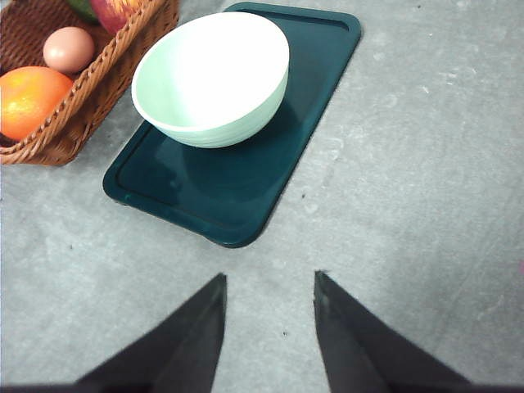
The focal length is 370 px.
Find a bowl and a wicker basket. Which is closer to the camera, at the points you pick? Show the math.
Bowl: at (210, 83), depth ≈ 35.8 cm
Wicker basket: at (29, 20), depth ≈ 42.8 cm
Depths: 35.8 < 42.8
Answer: bowl
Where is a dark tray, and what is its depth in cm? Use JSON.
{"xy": [219, 192], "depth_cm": 31.4}
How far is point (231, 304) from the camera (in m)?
0.271
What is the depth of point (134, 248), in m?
0.310
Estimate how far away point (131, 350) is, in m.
0.078
